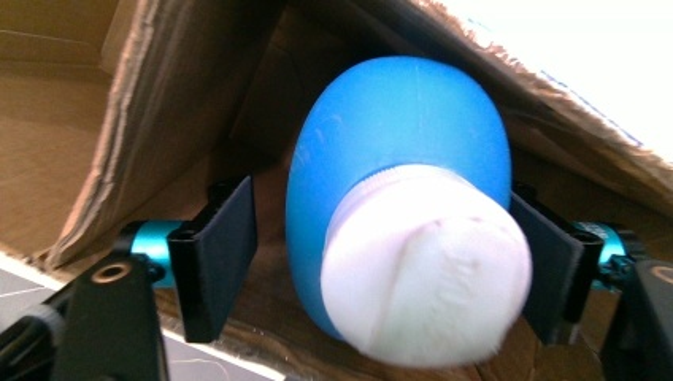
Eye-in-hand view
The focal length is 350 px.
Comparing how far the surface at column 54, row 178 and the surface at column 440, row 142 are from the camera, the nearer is the surface at column 440, row 142.
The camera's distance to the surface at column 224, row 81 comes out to 15.1 cm.
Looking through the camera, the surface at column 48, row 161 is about 11.9 cm away.
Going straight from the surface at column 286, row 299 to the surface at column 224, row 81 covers 9.6 cm.
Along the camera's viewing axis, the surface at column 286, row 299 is 12.5 cm out.
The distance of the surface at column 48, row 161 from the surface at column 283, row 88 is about 13.8 cm.
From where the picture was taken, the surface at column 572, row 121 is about 7.7 cm away.
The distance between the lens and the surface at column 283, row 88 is 22.7 cm.
